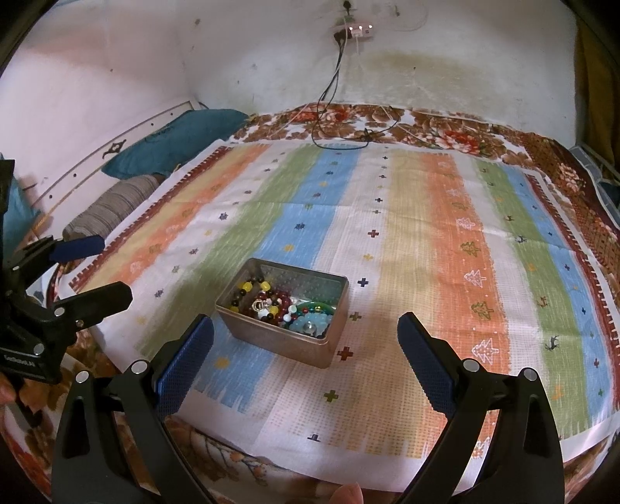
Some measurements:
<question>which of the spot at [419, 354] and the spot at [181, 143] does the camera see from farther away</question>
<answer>the spot at [181, 143]</answer>
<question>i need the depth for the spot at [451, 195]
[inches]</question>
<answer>19.0 in</answer>
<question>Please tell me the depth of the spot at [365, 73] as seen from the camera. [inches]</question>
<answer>31.5 in</answer>
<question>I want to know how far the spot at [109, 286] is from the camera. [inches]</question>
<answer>3.8 in</answer>
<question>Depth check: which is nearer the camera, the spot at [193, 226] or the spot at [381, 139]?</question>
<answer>the spot at [193, 226]</answer>
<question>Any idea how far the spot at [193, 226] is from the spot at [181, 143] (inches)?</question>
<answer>21.4 in</answer>
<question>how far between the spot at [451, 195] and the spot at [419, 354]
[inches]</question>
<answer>20.6 in</answer>
